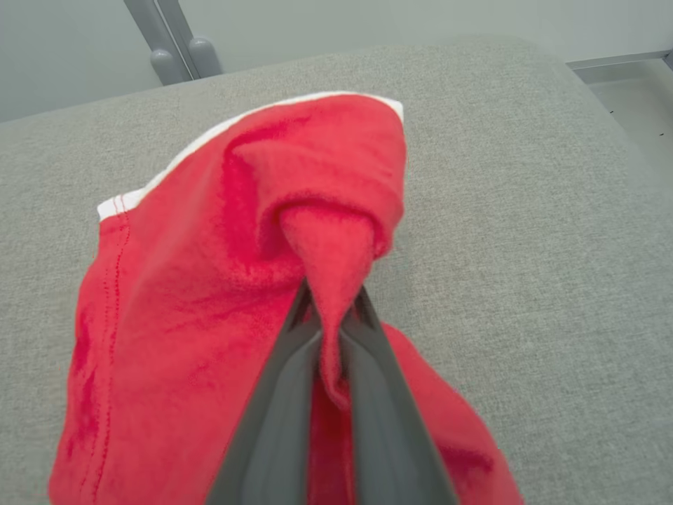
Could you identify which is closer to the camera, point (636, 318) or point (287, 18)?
point (636, 318)

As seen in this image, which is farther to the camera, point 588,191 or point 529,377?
point 588,191

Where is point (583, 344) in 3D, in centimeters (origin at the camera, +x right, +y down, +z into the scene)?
(13.4, 5.0, 19.2)

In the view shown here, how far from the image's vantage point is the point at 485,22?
640 mm

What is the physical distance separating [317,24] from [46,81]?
0.47m

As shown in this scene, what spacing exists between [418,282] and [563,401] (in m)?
0.09

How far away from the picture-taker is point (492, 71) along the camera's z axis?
0.31 metres

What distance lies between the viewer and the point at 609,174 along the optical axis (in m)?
0.25

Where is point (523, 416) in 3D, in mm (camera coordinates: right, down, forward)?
(93, 82, 175)

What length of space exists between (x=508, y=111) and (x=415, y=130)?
8.2cm

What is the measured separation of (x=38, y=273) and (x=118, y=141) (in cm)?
11.9

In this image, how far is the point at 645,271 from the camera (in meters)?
0.21

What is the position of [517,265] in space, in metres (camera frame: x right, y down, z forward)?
(0.108, 0.008, 0.213)

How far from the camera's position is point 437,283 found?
207mm

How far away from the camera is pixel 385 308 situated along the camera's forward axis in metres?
0.20

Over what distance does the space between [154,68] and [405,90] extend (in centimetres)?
49.8

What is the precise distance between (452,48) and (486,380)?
0.30 m

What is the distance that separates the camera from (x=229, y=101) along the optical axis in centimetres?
28.6

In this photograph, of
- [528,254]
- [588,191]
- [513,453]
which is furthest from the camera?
[588,191]

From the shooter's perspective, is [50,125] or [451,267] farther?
[50,125]

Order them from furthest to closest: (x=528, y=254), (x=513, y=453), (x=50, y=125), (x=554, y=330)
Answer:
(x=50, y=125) > (x=528, y=254) > (x=554, y=330) > (x=513, y=453)

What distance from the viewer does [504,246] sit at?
0.720ft

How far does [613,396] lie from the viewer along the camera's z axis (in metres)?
0.18
